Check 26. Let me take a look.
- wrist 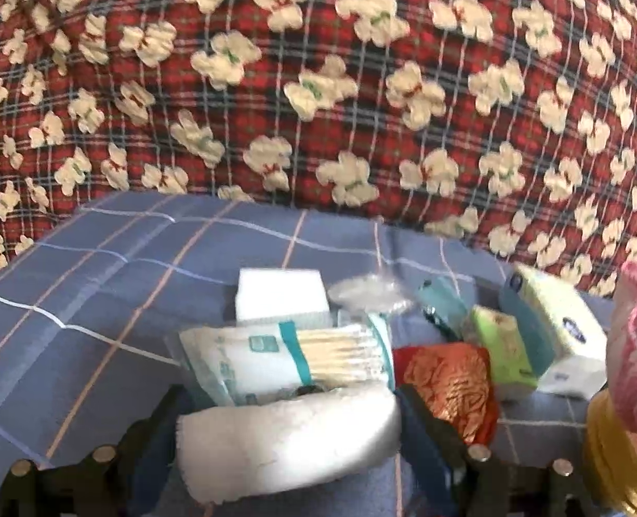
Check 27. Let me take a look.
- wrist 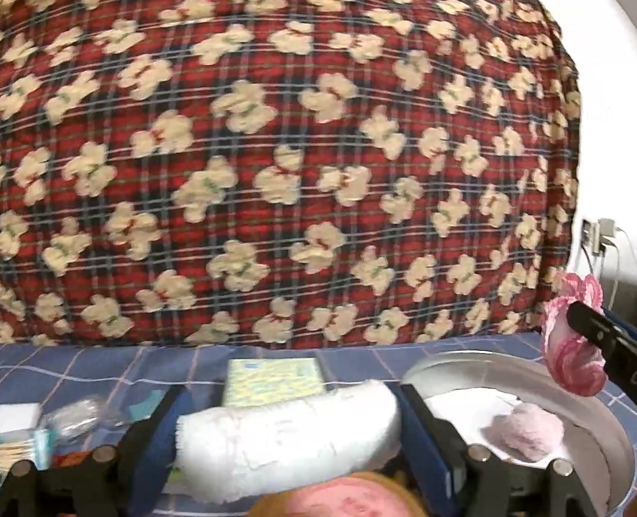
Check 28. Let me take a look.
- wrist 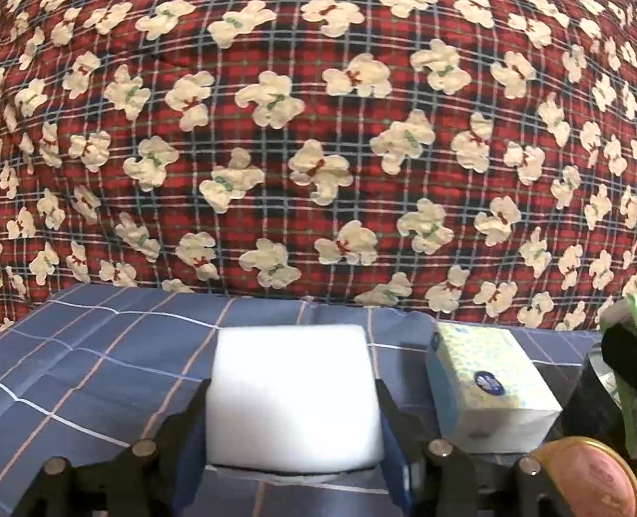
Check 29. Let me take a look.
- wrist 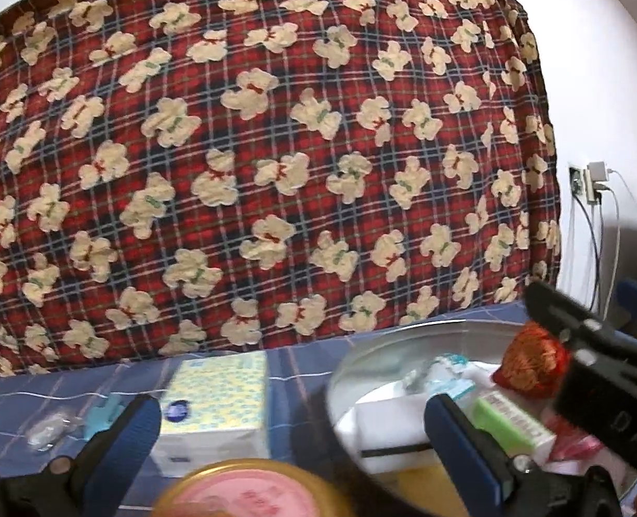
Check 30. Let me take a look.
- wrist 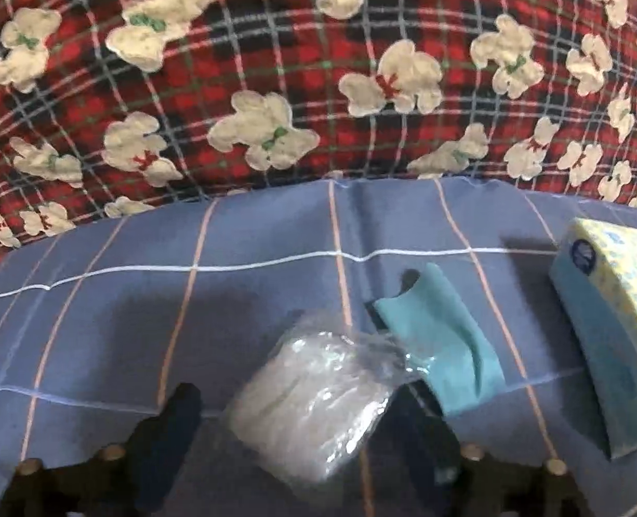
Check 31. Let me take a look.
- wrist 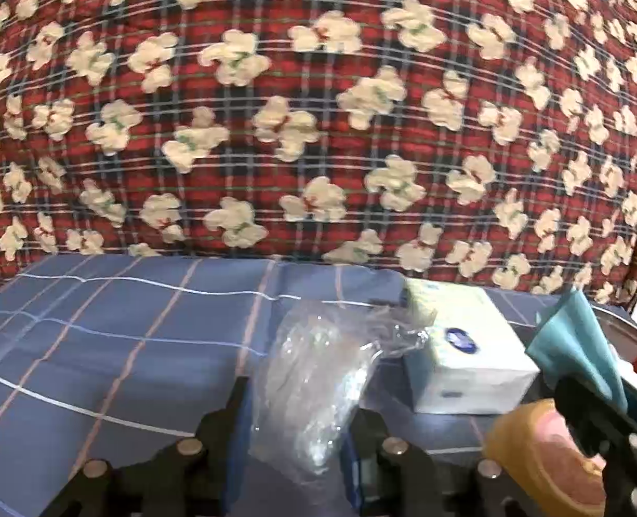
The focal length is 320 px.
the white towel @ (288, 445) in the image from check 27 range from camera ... 8.5 centimeters
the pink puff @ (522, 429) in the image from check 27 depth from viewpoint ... 23.5 centimeters
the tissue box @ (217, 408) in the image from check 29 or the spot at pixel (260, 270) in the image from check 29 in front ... The tissue box @ (217, 408) in the image from check 29
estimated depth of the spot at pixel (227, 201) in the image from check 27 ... 38.3 centimeters
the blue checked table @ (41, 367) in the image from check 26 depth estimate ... 13.5 centimeters
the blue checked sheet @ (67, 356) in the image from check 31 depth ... 19.7 centimeters
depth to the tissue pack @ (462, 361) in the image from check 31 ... 18.9 centimeters
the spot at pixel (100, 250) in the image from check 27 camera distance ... 34.3 centimeters
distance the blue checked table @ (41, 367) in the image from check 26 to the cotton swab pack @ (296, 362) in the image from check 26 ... 16.5 centimeters
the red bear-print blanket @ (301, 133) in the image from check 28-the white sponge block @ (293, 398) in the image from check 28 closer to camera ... The white sponge block
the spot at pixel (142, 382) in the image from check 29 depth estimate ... 34.4 centimeters
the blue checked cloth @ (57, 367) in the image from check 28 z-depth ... 21.7 centimeters
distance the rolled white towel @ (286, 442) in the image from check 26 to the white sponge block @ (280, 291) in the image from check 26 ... 12.1 centimeters
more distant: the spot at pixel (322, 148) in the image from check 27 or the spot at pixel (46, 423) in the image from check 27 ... The spot at pixel (322, 148) in the image from check 27
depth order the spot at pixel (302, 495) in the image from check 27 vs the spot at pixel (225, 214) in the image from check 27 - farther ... The spot at pixel (225, 214) in the image from check 27
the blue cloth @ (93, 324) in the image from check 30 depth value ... 15.5 centimeters
